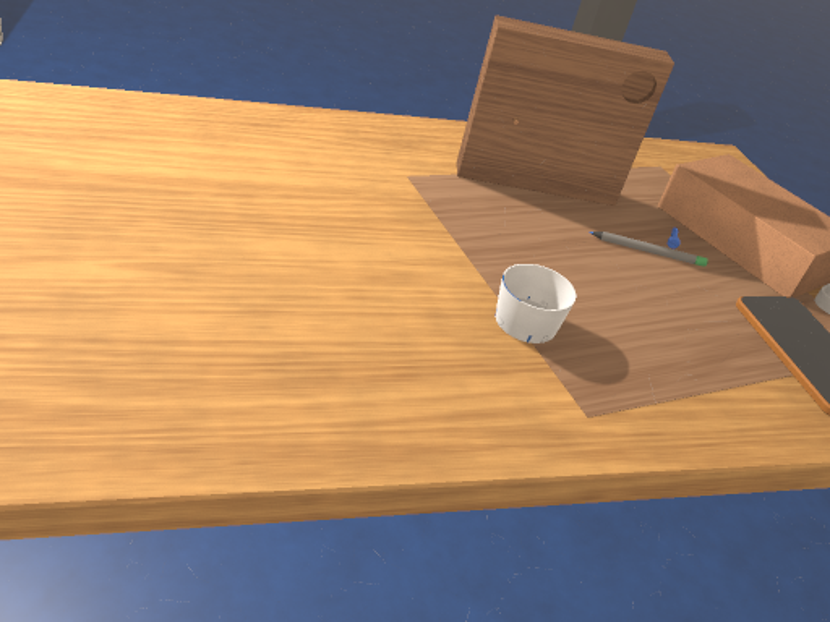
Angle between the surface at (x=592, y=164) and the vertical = 0°
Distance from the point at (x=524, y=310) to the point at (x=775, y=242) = 11.6 inches
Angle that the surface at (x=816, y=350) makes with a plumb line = 90°
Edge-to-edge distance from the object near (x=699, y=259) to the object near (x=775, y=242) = 1.5 inches
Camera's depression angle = 37°
